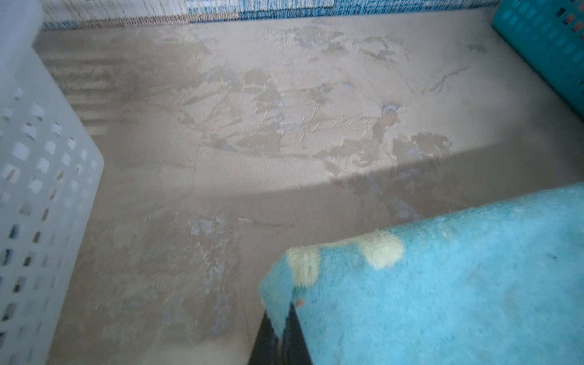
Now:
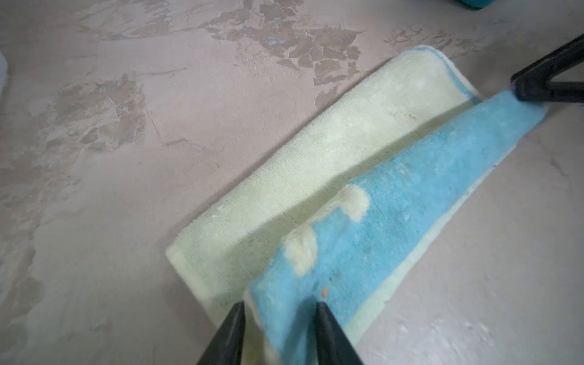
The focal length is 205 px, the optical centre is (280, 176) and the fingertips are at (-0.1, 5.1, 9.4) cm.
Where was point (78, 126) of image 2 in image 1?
[161, 284]
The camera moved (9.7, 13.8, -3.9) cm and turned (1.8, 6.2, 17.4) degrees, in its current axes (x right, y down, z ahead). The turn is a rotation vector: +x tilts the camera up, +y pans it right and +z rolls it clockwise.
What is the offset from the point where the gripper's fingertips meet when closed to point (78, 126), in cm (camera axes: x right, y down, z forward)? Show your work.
Same point in image 1: (161, 284)
Lens distortion: small
With the camera's turn undone = (161, 284) rotated by (-1.8, -6.2, -17.4) degrees = (170, 337)
Parallax in y = 337 − 126 = 211 px
Pixels from centre = 337 − 176 = 161 px
Depth = (focal length × move down − pixels from centre × move ahead) ÷ parallax = (205 × 13.8 − 161 × (-3.9)) ÷ 211 = (2829 − (-627.9)) ÷ 211 = 3456.9 ÷ 211 = 16.4 cm
Right of the camera ≈ -16.2 cm
Down from the camera ≈ -3.7 cm
From the fingertips = (right, down, depth) − fingertips = (-16.2, -3.7, 16.4) − (-0.1, 5.1, 9.4) = (-16.1, -8.8, 7.0) cm
Is that point where the fingertips would close? no
